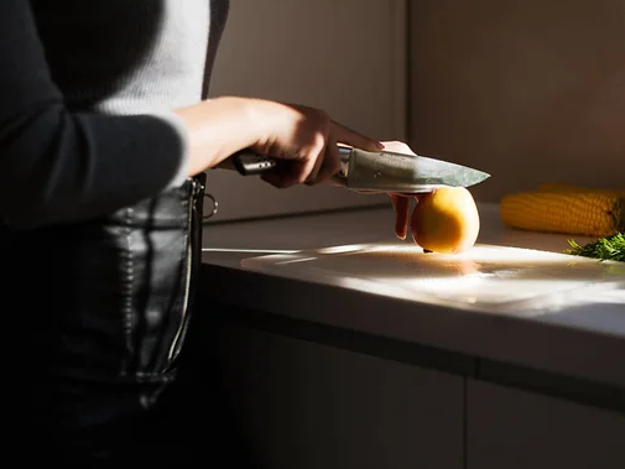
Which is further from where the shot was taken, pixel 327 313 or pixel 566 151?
pixel 566 151

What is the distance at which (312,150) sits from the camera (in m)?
0.91

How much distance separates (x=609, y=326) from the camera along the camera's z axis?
0.76 metres

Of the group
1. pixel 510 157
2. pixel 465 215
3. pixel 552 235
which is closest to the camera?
pixel 465 215

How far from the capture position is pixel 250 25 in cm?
156

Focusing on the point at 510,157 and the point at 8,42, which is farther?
the point at 510,157

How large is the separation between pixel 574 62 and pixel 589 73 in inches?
1.3

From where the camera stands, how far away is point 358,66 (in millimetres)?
1747

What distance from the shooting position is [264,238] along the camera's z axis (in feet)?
4.49

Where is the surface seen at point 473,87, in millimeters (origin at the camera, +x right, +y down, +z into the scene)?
(277, -253, 1728)

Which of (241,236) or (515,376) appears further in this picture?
(241,236)

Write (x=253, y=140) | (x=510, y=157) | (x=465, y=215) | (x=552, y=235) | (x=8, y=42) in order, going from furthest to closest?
(x=510, y=157) > (x=552, y=235) > (x=465, y=215) > (x=253, y=140) > (x=8, y=42)

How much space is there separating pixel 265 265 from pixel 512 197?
0.49 m

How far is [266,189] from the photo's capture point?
1637 millimetres

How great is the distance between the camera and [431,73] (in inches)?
70.8

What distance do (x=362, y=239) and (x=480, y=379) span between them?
0.51m

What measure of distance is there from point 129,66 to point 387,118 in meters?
1.03

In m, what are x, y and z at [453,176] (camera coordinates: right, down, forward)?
(0.15, -0.06, 1.08)

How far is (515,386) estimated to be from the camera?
0.82 meters

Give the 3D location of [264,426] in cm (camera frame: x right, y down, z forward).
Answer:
(-5, 21, 108)

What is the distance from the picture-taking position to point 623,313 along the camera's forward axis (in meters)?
0.80

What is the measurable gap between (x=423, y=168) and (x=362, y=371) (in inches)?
9.1

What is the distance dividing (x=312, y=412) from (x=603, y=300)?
0.32 meters
